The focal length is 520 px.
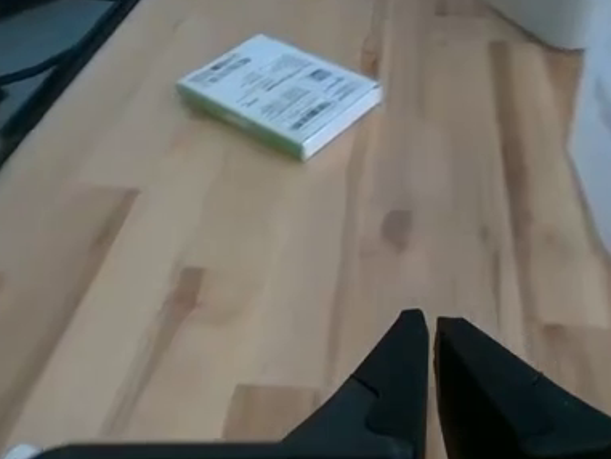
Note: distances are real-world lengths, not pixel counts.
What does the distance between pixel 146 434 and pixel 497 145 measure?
0.264m

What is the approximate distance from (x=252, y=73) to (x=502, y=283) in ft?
0.767

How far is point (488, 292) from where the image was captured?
25.8 cm

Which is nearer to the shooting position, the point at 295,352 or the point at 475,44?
the point at 295,352

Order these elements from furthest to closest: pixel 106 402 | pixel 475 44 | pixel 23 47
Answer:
1. pixel 23 47
2. pixel 475 44
3. pixel 106 402

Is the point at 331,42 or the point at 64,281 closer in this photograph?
the point at 64,281

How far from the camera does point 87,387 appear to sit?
0.810ft

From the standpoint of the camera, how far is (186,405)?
23.6 centimetres

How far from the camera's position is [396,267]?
0.904ft

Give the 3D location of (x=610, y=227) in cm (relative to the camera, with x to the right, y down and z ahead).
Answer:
(16.7, -0.2, 26.4)

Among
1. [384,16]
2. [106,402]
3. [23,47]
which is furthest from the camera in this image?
[23,47]

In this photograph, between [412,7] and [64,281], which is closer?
[64,281]

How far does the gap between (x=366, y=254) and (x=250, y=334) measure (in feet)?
0.246

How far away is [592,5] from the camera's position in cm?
37.9

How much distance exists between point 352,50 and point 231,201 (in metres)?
0.190

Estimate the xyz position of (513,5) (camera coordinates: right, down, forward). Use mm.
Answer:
(180, -193, 431)

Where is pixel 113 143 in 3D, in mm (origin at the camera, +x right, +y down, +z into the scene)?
(-124, -56, 369)

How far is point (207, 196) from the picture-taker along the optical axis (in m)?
0.326

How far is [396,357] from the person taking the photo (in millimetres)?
80

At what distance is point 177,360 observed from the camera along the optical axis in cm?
25.1

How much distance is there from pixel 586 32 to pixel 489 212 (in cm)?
21.7

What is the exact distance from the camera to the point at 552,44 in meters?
0.412

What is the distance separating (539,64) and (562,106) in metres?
0.059
